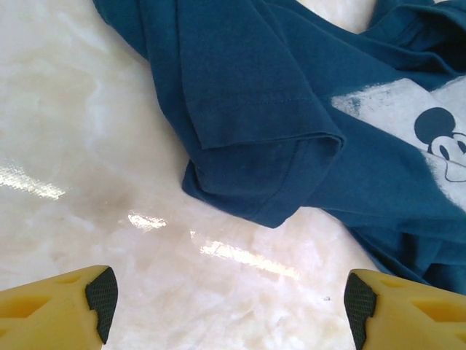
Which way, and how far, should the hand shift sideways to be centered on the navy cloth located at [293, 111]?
Right: 3 centimetres.

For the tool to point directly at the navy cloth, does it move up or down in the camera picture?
Up.

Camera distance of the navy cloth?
14 centimetres.

